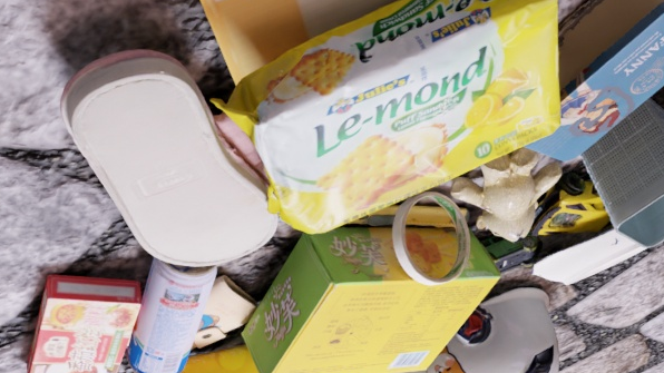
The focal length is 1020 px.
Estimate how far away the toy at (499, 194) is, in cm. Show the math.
Opposite edges: (525, 148), (477, 229)
Real size across the view: about 8.6 cm
Size in the image = sqrt((525 - 477)^2 + (229 - 148)^2) = 94 px
Depth = focal length * real size / size in the image = 1020 * 8.6 / 94 = 93.3 cm
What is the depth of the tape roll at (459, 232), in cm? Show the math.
Opposite edges: (430, 191), (430, 286)
Real size across the view: about 8.8 cm
Size in the image = 286 - 191 = 95 px
Depth = focal length * real size / size in the image = 1020 * 8.8 / 95 = 94.5 cm
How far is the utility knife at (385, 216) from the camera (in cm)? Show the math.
Opposite edges: (351, 220), (453, 223)
Real size across the view: about 9.4 cm
Size in the image = sqrt((453 - 351)^2 + (223 - 220)^2) = 102 px
Depth = focal length * real size / size in the image = 1020 * 9.4 / 102 = 94.0 cm
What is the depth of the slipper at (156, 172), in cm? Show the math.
Opposite edges: (100, 58), (235, 259)
Real size across the view: about 17.4 cm
Size in the image = sqrt((235 - 100)^2 + (259 - 58)^2) = 242 px
Depth = focal length * real size / size in the image = 1020 * 17.4 / 242 = 73.3 cm
